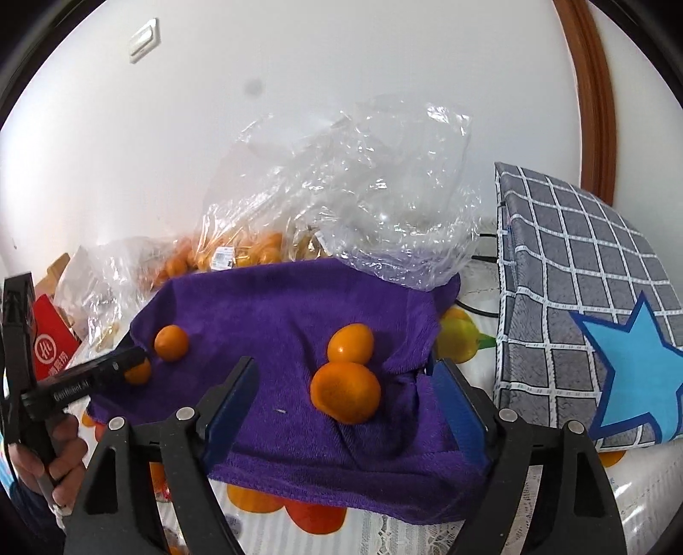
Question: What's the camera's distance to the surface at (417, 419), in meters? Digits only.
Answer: 0.145

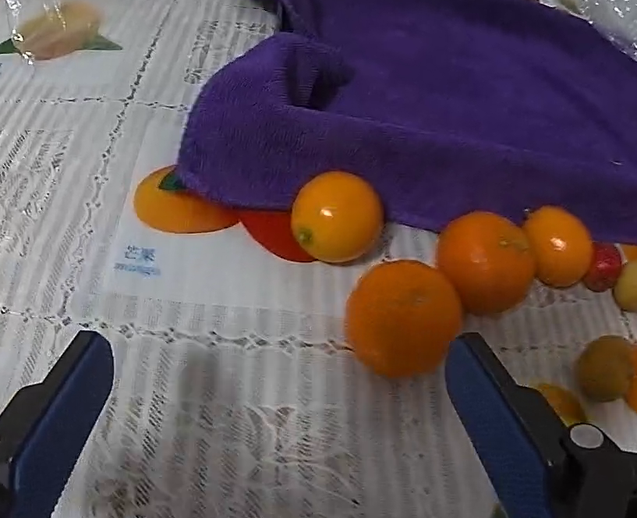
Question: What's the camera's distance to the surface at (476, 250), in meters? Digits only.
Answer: 0.171

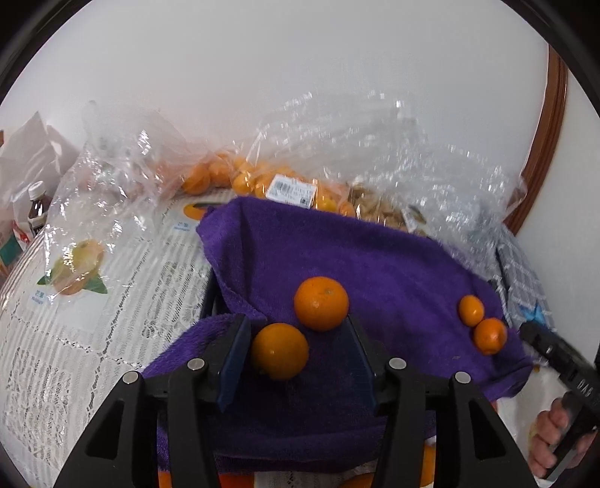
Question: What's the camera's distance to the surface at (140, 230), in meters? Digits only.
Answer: 0.193

